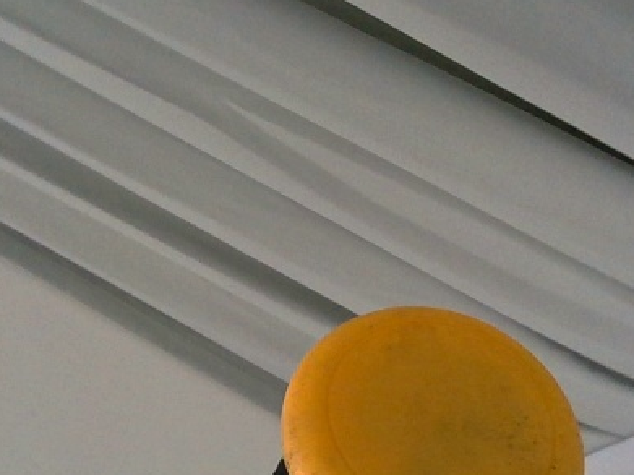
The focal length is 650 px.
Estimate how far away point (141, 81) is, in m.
0.53
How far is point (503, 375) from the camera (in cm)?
7.8
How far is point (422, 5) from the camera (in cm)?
37.5
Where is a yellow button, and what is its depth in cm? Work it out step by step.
Position in the image: (433, 448)
Opposite edges: (284, 448), (581, 448)
Span in pixels = 581 - 284 = 297 px
Actual span ~ 3.5 cm
Distance from the camera = focal length * actual span / span in pixels = 650 * 3.5 / 297 = 7.7 cm
